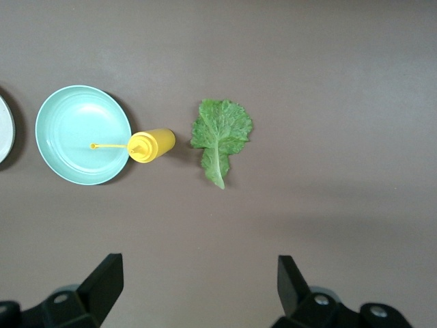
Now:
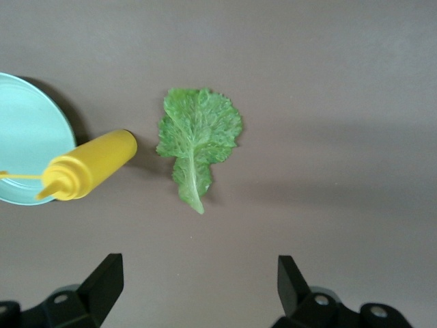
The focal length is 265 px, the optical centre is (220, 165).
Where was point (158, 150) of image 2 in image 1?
[191, 143]
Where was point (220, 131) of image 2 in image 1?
[237, 129]
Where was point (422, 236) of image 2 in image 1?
[386, 211]
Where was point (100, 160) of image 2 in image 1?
[160, 140]
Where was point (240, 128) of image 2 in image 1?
[250, 127]
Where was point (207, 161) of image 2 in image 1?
[226, 151]
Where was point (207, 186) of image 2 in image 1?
[226, 170]
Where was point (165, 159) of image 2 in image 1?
[195, 151]
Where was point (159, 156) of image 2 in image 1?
[191, 148]
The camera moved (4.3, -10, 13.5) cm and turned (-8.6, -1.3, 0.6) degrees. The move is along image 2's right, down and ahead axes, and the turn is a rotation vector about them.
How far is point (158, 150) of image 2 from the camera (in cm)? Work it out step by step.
Same point in image 1: (191, 143)
Lens distortion: small
With the camera's turn undone = (191, 143) rotated by (8.6, 1.3, -0.6) degrees = (196, 103)
Parallax in y = 103 - 150 = -47 px
Pixels from centre = 103 - 165 = -62 px
Depth = (focal length * move down - pixels from centre * move ahead) / parallax = (265 * (-10) - (-62) * 13.5) / (-47) = (-2650 - (-837)) / (-47) = -1813 / (-47) = 38.6 cm
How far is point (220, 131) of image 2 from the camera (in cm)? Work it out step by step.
Same point in image 1: (237, 129)
Lens distortion: small
With the camera's turn undone = (237, 129) rotated by (8.6, 1.3, -0.6) degrees = (243, 87)
Parallax in y = 87 - 131 = -44 px
Pixels from centre = 87 - 165 = -78 px
Depth = (focal length * move down - pixels from centre * move ahead) / parallax = (265 * (-10) - (-78) * 13.5) / (-44) = (-2650 - (-1053)) / (-44) = -1597 / (-44) = 36.3 cm
